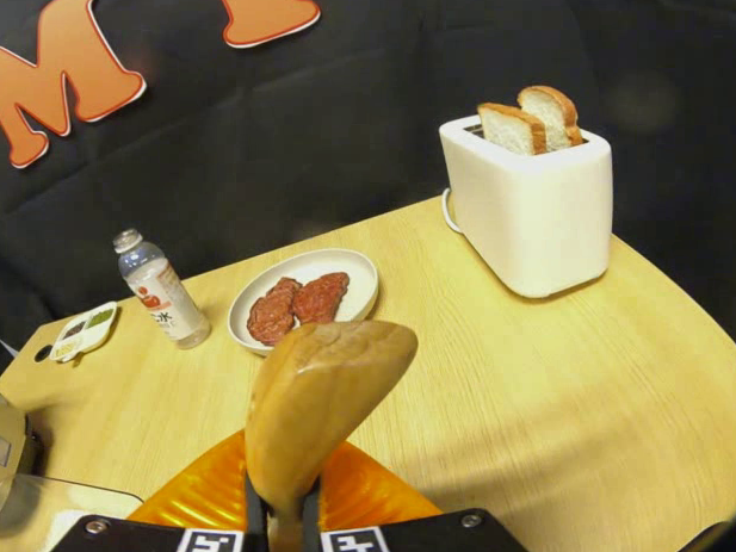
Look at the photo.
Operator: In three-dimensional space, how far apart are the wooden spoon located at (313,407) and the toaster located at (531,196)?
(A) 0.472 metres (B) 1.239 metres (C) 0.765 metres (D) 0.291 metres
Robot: (D)
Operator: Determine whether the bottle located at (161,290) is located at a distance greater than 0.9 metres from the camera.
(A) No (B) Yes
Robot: (A)
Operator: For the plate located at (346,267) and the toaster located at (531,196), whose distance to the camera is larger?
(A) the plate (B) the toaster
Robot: (A)
